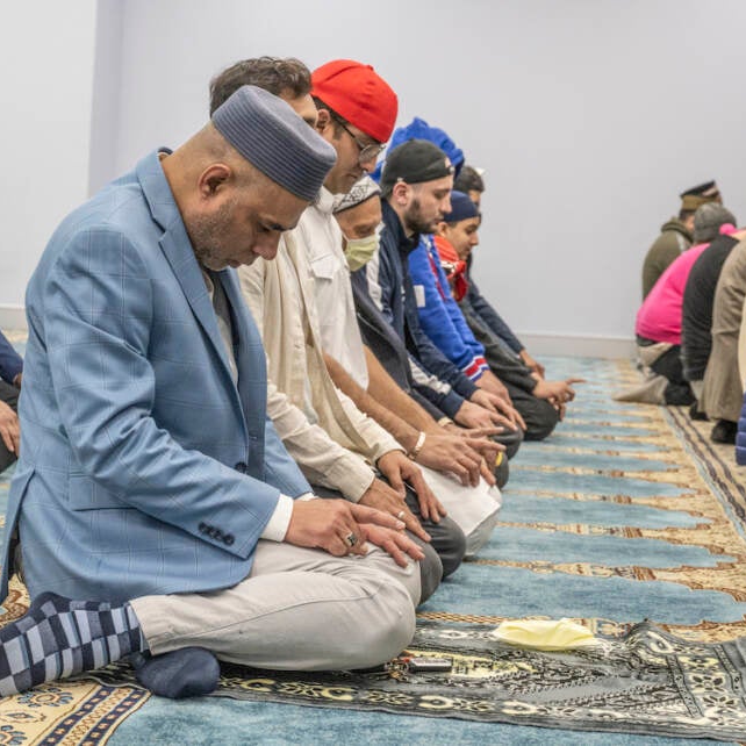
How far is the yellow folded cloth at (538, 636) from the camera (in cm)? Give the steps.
Edge pixels: (494, 636), (594, 635)
True span: about 17.6 cm
Apparent span = sqrt((594 - 494)^2 + (636 - 635)^2) = 100 px
Focal length: about 1410 px
Depth = focal length * true span / apparent span = 1410 * 17.6 / 100 = 248.2 cm
